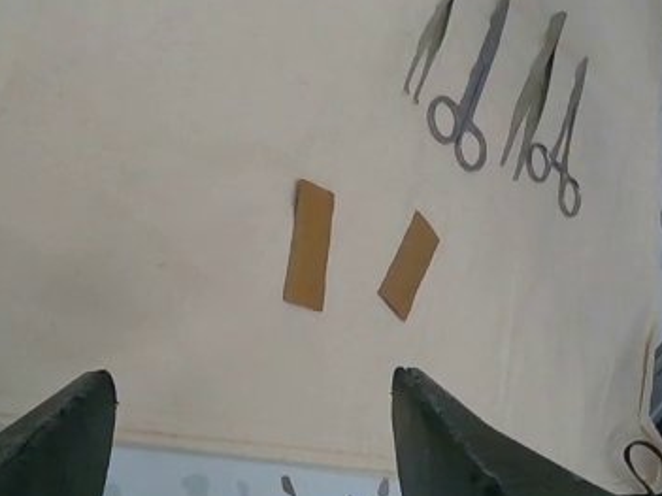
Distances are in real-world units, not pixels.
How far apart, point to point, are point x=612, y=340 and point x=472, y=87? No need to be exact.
0.22 m

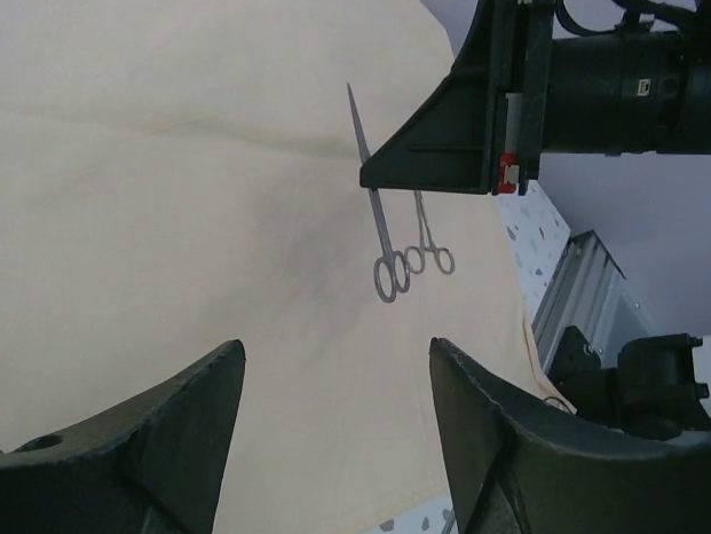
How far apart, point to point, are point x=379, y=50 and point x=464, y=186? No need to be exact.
0.33 m

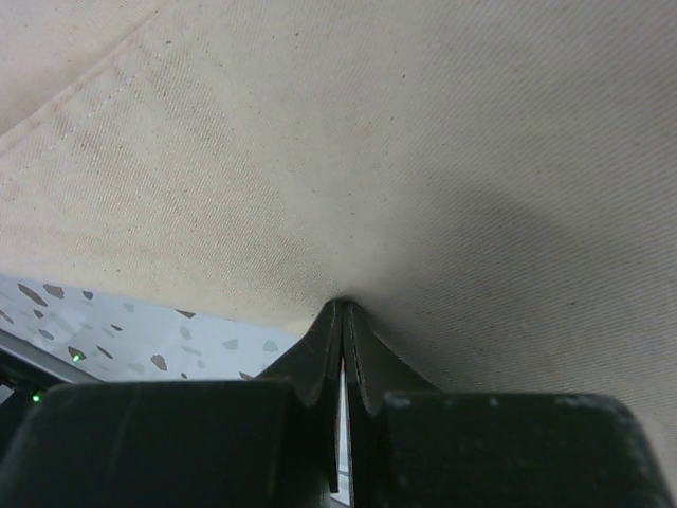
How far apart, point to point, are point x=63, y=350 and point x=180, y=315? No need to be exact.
0.18 m

